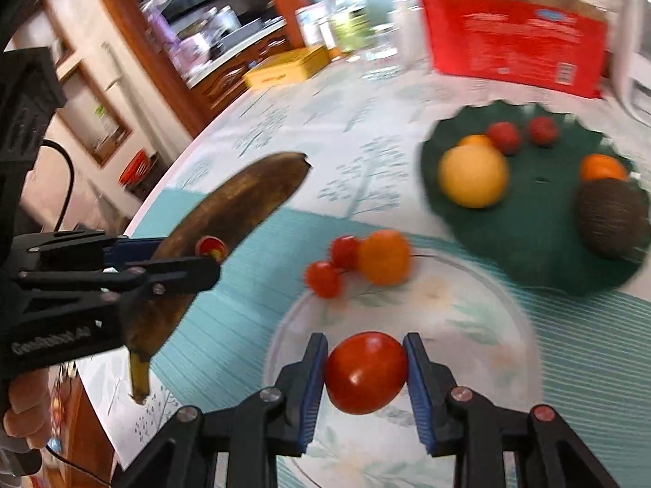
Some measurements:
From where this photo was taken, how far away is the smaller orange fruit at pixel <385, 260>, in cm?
About 19.5 cm

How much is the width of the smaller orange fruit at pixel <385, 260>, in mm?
About 38 mm

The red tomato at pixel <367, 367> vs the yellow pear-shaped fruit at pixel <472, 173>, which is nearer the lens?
The red tomato

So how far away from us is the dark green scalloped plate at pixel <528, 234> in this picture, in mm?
About 199 mm

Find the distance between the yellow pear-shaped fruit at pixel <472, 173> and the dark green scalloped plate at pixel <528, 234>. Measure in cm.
About 6.8 cm

